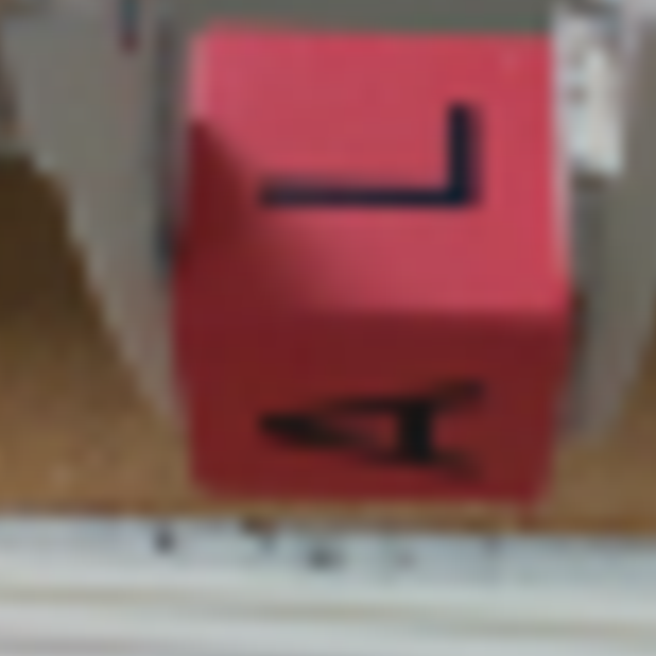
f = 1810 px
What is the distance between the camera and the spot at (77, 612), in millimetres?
Approx. 367 mm
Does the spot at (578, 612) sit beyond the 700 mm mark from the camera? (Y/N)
N
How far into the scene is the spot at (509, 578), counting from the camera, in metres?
Approx. 0.349 m
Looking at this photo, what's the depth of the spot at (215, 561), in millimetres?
Approx. 375 mm
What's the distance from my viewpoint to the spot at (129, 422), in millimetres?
Approx. 432 mm
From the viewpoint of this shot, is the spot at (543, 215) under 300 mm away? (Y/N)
Y
